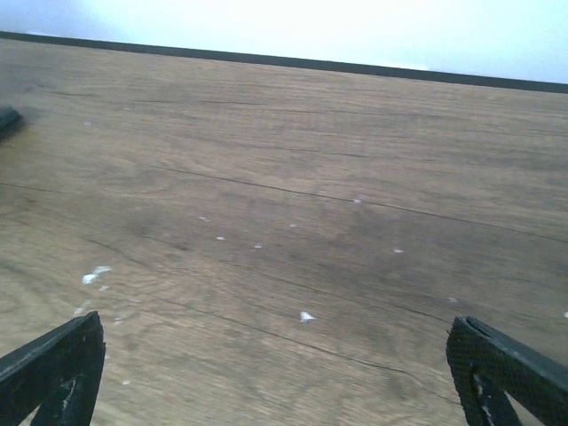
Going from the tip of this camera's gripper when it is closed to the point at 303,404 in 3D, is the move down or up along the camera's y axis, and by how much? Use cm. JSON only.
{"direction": "down", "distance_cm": 8.6}

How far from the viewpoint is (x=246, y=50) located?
449mm

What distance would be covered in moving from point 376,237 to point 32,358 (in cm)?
23.9

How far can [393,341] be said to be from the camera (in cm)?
23.1

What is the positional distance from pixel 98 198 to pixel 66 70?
235 millimetres

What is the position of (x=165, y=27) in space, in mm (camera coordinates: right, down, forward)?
(-154, -246, 453)

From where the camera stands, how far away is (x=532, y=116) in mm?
323

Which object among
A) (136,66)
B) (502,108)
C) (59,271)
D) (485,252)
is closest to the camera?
(485,252)

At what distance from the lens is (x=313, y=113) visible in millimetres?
355

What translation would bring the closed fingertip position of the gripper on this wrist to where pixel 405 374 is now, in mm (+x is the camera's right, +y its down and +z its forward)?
(77, 69, 124)

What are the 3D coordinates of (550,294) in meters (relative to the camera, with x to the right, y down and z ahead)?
(0.185, 0.056, 0.236)

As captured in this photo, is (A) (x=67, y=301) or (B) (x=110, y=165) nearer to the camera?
(A) (x=67, y=301)

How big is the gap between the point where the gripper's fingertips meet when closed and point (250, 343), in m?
0.157

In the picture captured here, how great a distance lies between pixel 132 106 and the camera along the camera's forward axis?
0.390 metres

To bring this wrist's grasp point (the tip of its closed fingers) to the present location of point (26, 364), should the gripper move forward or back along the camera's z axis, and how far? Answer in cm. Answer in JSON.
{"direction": "back", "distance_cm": 2.8}

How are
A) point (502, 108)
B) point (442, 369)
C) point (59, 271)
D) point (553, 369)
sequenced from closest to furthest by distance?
point (553, 369)
point (442, 369)
point (59, 271)
point (502, 108)

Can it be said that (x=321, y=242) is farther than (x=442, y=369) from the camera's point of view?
Yes

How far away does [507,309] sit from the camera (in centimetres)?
23.4

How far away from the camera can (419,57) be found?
1.281 feet

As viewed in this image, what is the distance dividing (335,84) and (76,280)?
31.2cm

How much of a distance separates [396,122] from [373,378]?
0.760ft

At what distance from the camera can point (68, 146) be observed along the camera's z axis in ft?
1.200

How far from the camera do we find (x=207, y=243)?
0.286m

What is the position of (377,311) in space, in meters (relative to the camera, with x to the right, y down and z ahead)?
(0.067, 0.069, 0.242)

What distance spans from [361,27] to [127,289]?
35.7 centimetres

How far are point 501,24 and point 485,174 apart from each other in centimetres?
16.7

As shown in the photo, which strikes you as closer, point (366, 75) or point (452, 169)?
point (452, 169)
